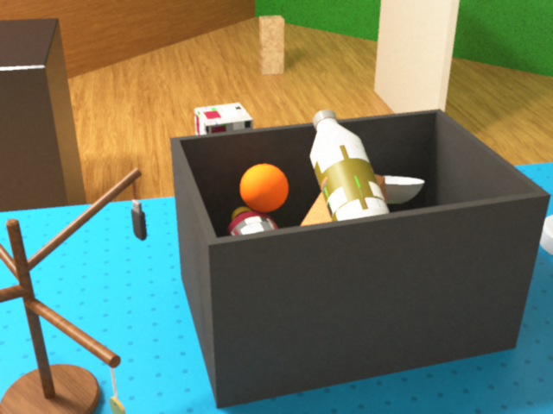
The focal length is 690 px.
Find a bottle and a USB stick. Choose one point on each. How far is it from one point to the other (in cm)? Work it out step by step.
Bottle: at (344, 171), depth ~ 77.8 cm
USB stick: at (138, 221), depth ~ 75.8 cm
Gap across the image ~ 23.4 cm
Depth gap = 77.8 - 75.8 = 2.0 cm
Distance = sqrt(gap across the image**2 + depth gap**2) = sqrt(23.4**2 + 2.0**2) = 23.5 cm
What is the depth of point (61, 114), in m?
2.104
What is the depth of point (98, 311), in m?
0.925
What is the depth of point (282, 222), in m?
0.981
